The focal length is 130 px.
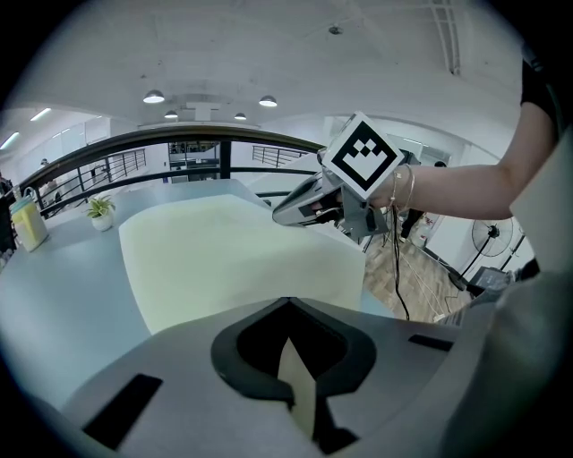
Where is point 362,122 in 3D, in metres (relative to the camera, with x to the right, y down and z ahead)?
(0.073, -0.105, 0.099)

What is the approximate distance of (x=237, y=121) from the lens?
4.979 m

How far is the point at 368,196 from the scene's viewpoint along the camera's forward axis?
0.136m

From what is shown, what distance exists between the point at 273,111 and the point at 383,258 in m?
6.272

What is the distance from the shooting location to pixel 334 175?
0.490ft

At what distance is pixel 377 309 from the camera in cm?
18.3

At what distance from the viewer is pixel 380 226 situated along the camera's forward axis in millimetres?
190

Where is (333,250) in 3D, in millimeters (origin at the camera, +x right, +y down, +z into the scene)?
(70, 29, 193)

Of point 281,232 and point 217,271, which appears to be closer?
point 217,271

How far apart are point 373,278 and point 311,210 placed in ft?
4.795

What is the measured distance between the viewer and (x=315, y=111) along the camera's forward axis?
11.187 feet

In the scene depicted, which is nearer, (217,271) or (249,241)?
(217,271)

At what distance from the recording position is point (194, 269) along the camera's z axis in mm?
132

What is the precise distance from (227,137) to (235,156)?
246.15 inches

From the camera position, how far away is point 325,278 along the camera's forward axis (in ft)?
0.492

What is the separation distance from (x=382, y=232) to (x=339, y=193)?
0.336 feet

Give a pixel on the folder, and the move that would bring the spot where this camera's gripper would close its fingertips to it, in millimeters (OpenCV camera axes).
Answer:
(224, 260), offset (-81, -18, 38)

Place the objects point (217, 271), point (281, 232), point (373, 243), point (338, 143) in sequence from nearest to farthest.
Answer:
1. point (338, 143)
2. point (217, 271)
3. point (281, 232)
4. point (373, 243)
